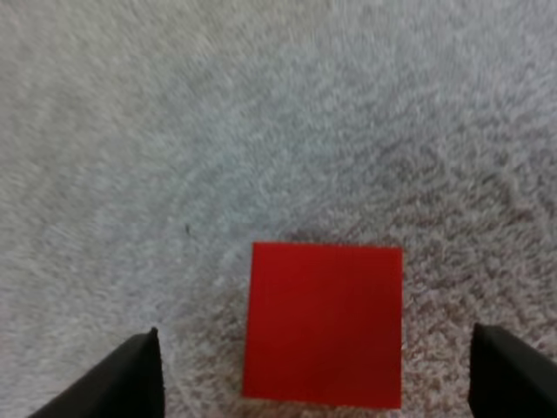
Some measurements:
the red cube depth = 133 millimetres.
